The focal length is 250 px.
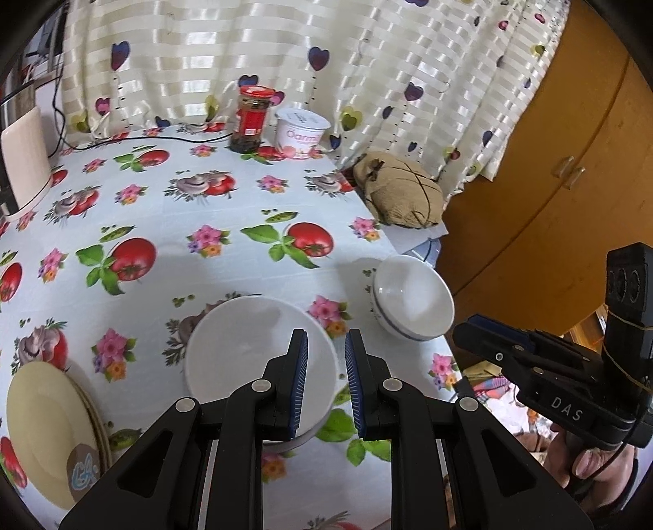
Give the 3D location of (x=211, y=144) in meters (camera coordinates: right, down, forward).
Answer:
(-0.235, -0.268, 0.435)

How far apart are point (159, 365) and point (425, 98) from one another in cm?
90.9

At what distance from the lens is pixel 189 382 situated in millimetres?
137

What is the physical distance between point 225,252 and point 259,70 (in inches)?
16.48

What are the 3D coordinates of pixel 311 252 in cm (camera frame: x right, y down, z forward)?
(-1.8, -2.9, 34.1)

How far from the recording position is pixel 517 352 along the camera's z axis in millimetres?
106

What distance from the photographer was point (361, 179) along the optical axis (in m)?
0.696

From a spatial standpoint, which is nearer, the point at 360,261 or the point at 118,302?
the point at 118,302

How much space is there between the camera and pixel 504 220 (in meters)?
0.741

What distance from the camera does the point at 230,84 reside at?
0.392m

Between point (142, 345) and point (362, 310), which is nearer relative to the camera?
point (142, 345)

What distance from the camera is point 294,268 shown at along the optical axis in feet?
1.030

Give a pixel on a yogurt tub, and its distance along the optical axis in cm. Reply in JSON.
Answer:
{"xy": [302, 133], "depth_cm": 43.2}

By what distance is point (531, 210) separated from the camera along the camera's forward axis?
0.634 m

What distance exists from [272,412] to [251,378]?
9.9 cm

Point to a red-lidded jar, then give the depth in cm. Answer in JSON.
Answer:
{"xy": [249, 118], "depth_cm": 38.4}

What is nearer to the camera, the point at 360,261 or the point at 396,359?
the point at 396,359

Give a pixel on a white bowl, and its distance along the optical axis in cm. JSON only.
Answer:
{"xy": [245, 355], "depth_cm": 16.6}

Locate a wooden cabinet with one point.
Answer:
(548, 171)

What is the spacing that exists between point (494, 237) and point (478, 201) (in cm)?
15.5

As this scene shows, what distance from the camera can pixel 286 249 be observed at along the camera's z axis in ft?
1.078
